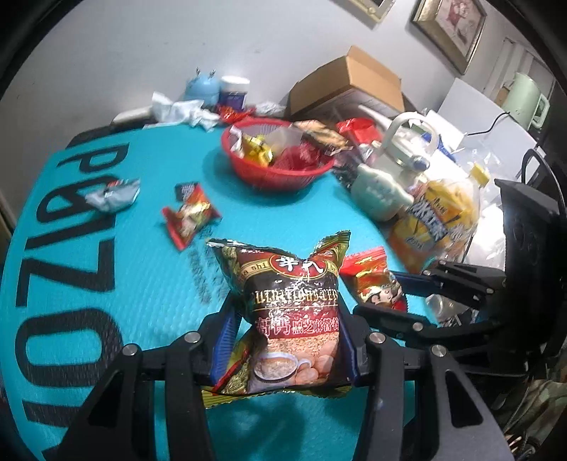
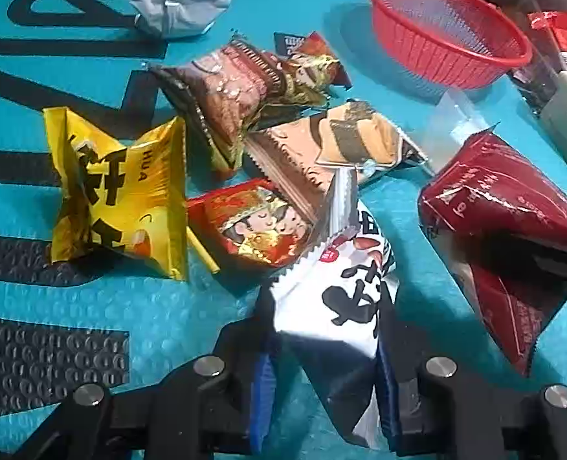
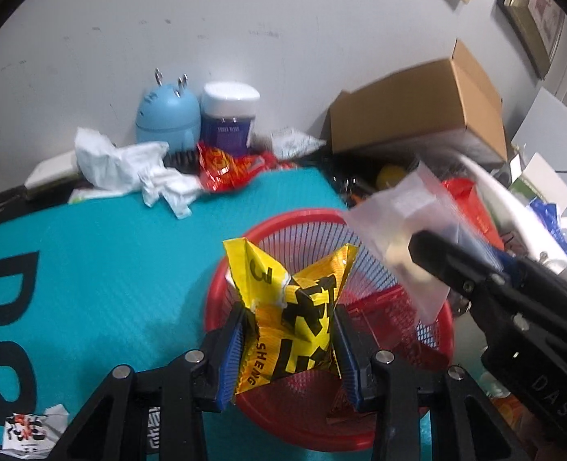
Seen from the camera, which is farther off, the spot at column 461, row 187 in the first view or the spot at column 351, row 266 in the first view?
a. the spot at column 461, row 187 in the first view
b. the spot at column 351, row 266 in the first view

a

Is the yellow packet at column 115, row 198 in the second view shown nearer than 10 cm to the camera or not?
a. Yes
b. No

b

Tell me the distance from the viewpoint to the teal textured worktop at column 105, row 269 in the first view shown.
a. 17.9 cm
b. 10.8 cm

a

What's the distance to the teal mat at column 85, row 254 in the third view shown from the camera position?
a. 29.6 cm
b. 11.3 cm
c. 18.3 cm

c

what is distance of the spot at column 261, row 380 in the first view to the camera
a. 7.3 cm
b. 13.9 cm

a

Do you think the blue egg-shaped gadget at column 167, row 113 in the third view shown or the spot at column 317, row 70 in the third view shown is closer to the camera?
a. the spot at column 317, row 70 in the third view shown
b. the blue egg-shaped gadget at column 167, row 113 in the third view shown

b

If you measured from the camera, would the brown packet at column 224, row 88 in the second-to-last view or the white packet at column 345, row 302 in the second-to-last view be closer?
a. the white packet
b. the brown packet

a

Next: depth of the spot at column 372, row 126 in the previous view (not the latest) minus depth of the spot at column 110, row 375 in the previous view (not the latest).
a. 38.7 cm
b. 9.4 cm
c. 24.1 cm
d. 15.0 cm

b

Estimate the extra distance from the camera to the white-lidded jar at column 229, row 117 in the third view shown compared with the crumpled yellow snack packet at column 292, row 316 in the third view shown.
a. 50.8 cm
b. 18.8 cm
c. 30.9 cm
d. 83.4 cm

b

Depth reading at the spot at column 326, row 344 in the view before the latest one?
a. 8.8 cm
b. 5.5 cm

a

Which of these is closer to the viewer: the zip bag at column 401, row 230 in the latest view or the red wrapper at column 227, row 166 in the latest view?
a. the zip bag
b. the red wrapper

a

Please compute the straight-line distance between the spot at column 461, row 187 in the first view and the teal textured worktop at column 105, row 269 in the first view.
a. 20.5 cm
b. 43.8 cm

b

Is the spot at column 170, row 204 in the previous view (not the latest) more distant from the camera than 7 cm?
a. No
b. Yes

b

